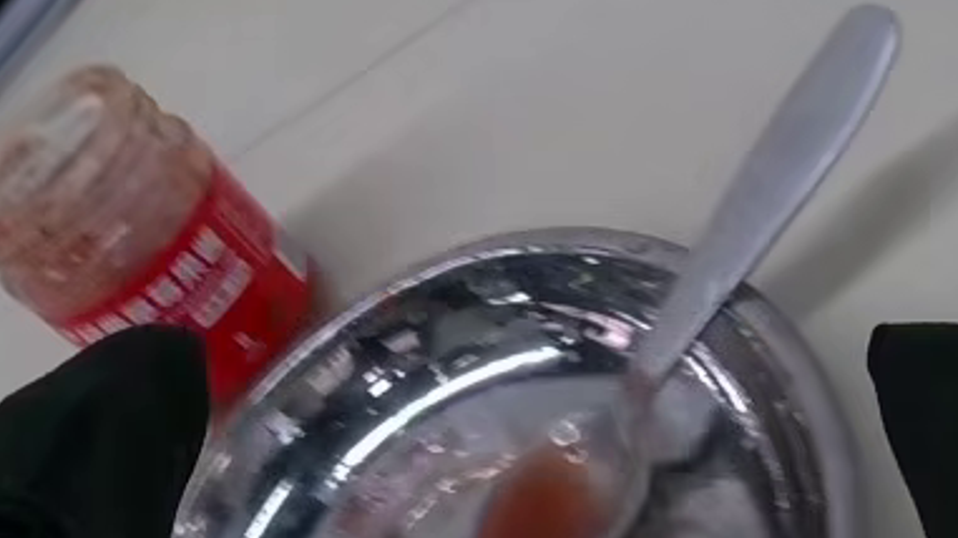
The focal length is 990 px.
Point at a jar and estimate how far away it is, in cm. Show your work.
Location: (99, 207)
Endpoints: (56, 327), (219, 163)
Size in pixels = sqrt((219 - 56)**2 + (327 - 163)**2) = 231 px
Actual size ~ 5.4 cm
Depth = focal length * actual size / size in pixels = 990 * 5.4 / 231 = 23.1 cm
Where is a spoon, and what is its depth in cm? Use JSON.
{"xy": [567, 499], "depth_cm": 18.1}
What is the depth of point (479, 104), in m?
0.298
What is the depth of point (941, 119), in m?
0.204
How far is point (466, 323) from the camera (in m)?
0.210
